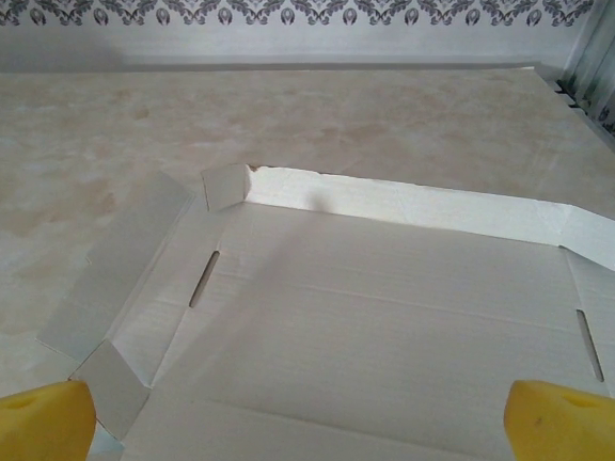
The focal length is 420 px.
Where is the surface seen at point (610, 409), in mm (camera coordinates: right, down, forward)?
(55, 33, 76)

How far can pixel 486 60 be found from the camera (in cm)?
44.1

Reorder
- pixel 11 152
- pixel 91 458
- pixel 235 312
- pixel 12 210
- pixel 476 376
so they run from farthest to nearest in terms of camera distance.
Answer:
pixel 11 152, pixel 12 210, pixel 235 312, pixel 476 376, pixel 91 458

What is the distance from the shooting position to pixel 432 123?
0.348 m

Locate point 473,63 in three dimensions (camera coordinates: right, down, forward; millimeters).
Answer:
(172, -173, 442)

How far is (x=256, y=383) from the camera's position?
0.183 m

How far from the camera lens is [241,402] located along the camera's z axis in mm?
177

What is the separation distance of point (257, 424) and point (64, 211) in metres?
0.186

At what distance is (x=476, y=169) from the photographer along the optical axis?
0.303m

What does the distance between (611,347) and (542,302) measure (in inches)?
1.36

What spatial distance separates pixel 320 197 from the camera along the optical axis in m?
0.262

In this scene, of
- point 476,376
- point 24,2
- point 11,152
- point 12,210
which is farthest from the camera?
point 24,2

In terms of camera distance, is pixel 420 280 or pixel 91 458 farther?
pixel 420 280

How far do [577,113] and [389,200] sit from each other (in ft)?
0.780

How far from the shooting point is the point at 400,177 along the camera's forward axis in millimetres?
294

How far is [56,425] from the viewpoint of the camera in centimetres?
7.8

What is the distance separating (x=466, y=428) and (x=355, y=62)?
0.369 meters

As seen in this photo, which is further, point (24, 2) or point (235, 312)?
point (24, 2)

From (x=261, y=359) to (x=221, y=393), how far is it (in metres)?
0.023

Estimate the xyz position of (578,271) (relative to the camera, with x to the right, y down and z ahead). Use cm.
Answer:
(15.0, 2.3, 23.3)

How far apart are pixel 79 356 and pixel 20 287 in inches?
2.44

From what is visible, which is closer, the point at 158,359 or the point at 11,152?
the point at 158,359

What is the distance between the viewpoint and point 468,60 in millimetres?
440
